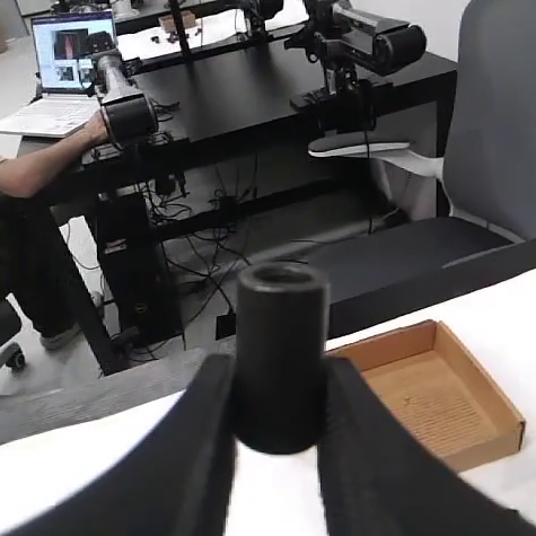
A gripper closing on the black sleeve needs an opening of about 1.7 centimeters.
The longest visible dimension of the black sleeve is 3.6 centimeters.
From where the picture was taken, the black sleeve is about 10.2 centimeters away.
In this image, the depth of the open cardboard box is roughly 54.4 centimeters.
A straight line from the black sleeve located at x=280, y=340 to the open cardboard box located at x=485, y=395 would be 50.4 centimeters long.
